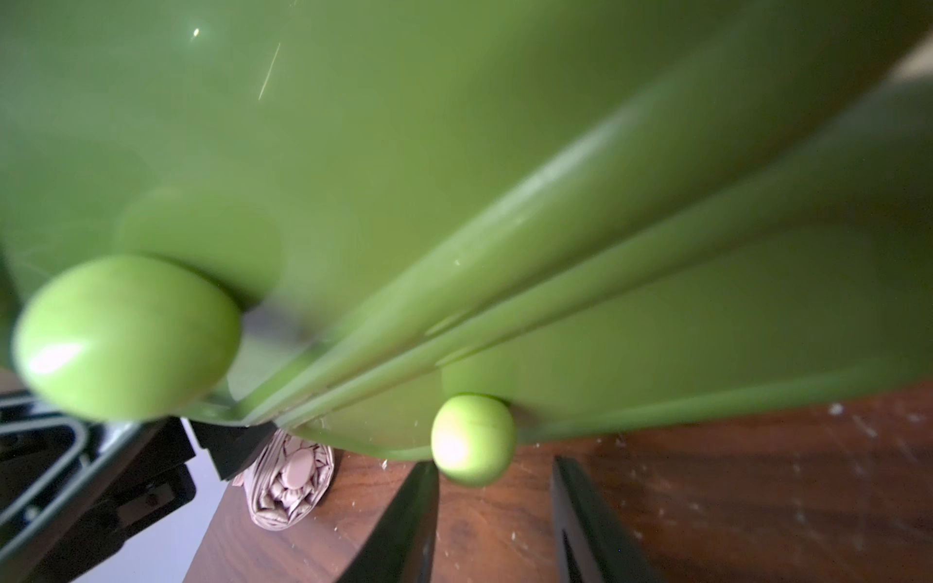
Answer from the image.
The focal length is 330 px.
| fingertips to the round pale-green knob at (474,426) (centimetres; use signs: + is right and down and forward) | [-0.1, -2.5, -0.5] |
